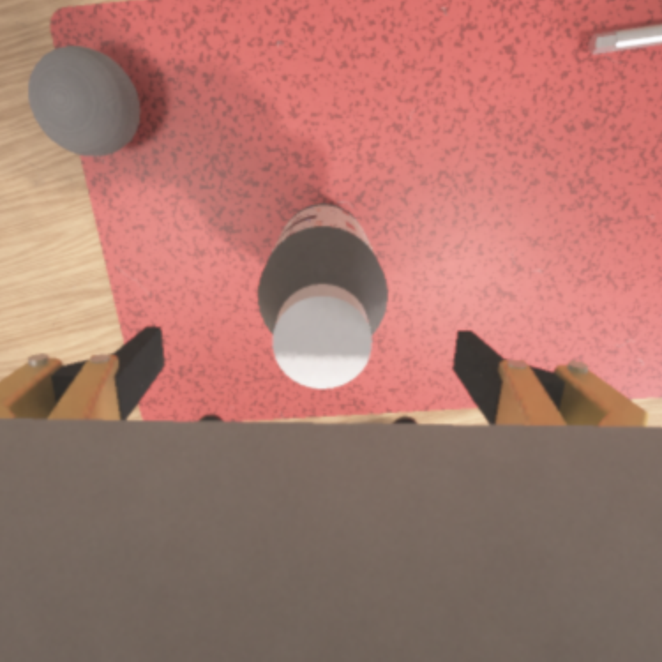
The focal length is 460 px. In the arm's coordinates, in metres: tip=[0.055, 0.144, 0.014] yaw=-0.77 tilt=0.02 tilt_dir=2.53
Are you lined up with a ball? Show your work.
Ball: at (83, 101)
Where the gripper would land: (309, 340)
Gap right in the picture ≈ -0.110 m
Gap up in the picture ≈ 0.079 m
Picture right, in the arm's axes = (cos(yaw), sin(yaw)) = (cos(-0.77), sin(-0.77)) = (0.718, -0.696)
Picture up, in the arm's axes = (-sin(yaw), cos(yaw)) = (0.696, 0.718)
Move = gap right * picture right + gap up * picture up = -0.110 * (0.718, -0.696) + 0.079 * (0.696, 0.718) = (-0.024, 0.133) m
New position = tip + move = (0.055, 0.144) + (-0.024, 0.133) = (0.031, 0.277) m
Length of the move = sqrt((-0.024)^2 + 0.133^2) = 0.135 m
Lined up (within 0.02 m)? 0.135 >= 0.02, so no
